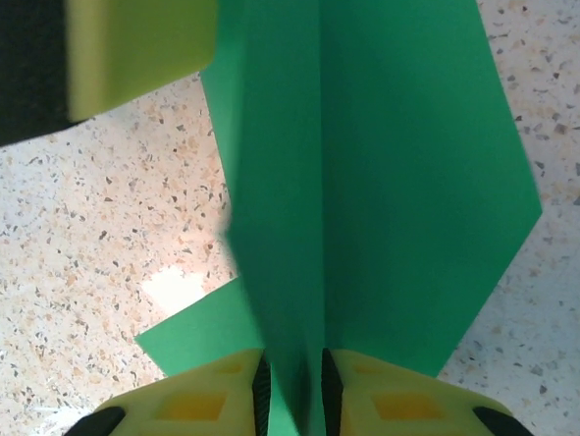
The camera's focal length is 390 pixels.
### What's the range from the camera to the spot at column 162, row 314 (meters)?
0.146 meters

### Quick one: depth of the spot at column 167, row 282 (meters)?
0.146 meters

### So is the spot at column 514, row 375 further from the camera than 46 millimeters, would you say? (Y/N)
Y

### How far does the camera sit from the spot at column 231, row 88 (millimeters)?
139 millimeters

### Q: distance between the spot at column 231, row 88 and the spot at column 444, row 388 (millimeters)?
116 millimeters

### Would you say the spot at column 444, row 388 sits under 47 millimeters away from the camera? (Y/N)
N

